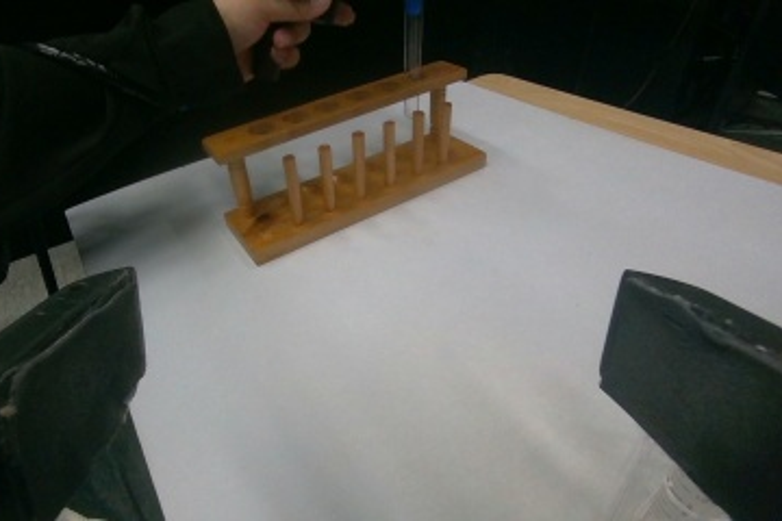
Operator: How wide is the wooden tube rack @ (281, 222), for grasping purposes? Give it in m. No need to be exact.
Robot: I'd say 0.10 metres.
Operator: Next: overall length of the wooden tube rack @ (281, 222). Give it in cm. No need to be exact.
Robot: Around 20 centimetres long.
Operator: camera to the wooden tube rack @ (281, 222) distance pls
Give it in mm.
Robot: Approximately 388 millimetres.
